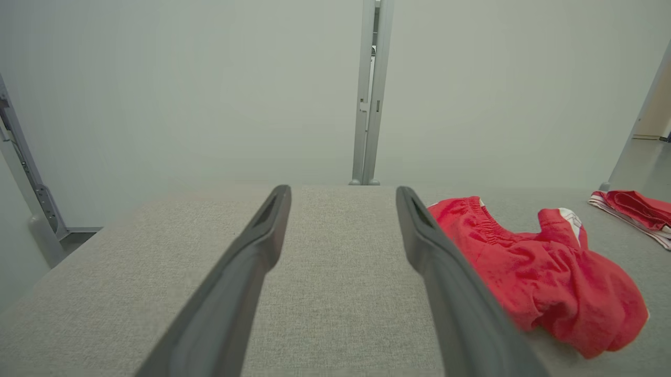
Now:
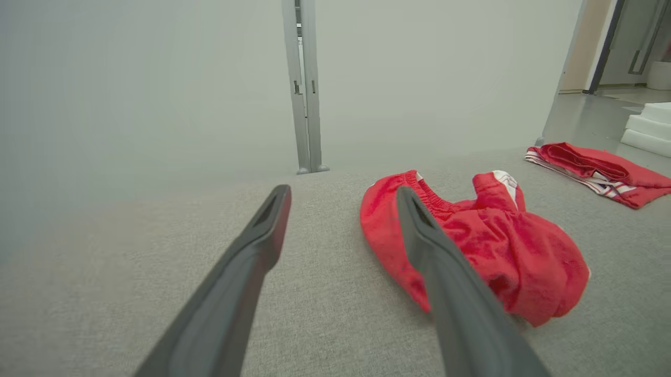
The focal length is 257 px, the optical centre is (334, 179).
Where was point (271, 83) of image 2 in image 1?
[340, 99]
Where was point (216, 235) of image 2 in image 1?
[289, 227]
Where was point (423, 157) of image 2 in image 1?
[475, 186]
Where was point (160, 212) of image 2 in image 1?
[239, 200]
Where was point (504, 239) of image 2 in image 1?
[567, 270]
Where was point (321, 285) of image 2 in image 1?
[383, 285]
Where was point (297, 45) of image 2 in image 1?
[369, 64]
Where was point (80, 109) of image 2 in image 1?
[177, 103]
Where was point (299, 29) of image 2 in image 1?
[373, 50]
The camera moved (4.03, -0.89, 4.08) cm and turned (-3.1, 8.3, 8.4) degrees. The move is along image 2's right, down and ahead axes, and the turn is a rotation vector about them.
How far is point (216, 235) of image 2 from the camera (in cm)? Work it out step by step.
In image 1: (289, 227)
Lens distortion: small
Without the rotation = (289, 227) rotated by (3.1, -8.3, -8.4) degrees = (257, 223)
Shift in x = 257 - 216 = 41 px
Pixels from centre = 257 - 334 = -77 px
Depth = (focal length * move right - pixels from centre * move ahead) / shift = (257 * 4.03 - (-77) * 4.08) / 41 = (1035.71 - (-314.16)) / 41 = 1349.87 / 41 = 32.9 cm
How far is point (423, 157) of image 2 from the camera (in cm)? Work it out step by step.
In image 1: (475, 186)
Lens distortion: small
Without the rotation = (475, 186) rotated by (3.1, -8.3, -8.4) degrees = (429, 155)
Shift in x = 429 - 423 = 6 px, too small to triangulate
Depth ≈ 93.2 cm
